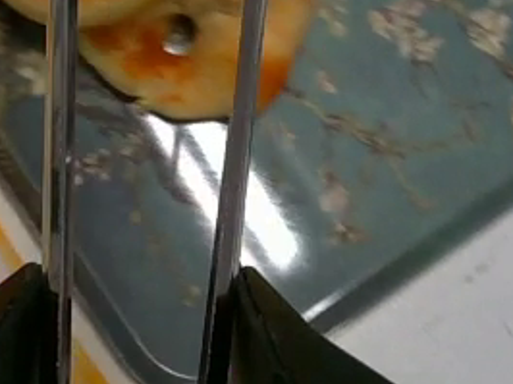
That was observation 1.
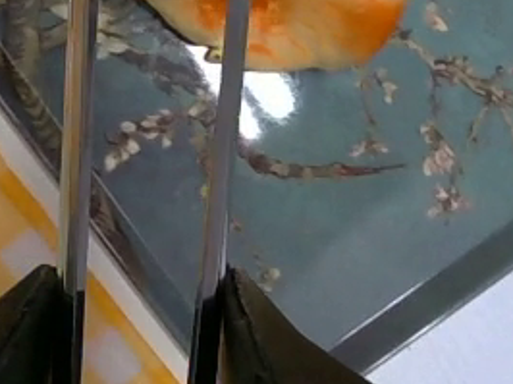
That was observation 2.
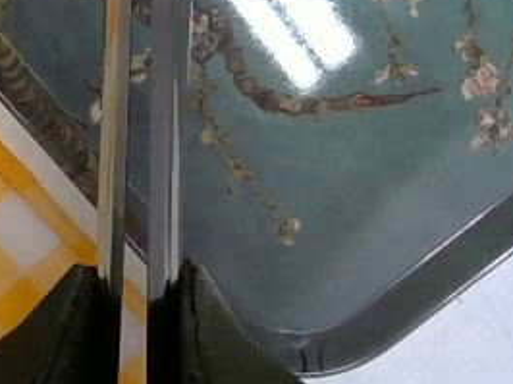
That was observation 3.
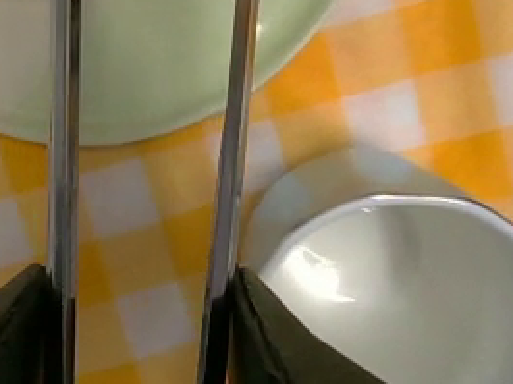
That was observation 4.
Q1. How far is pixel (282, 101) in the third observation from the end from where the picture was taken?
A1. ~30.9 cm

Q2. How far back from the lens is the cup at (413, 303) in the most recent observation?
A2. ~28.7 cm

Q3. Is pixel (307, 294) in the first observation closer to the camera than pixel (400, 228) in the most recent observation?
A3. No

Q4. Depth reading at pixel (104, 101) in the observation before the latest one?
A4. ~26.1 cm

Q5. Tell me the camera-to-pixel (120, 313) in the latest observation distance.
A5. ~29.2 cm

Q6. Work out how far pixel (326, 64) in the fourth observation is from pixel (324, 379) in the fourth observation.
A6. ~20.0 cm

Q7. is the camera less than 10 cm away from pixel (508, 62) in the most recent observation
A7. No

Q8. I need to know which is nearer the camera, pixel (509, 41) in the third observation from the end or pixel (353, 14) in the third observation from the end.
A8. Pixel (353, 14) in the third observation from the end

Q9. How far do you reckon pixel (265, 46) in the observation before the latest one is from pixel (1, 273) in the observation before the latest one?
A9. ~12.4 cm

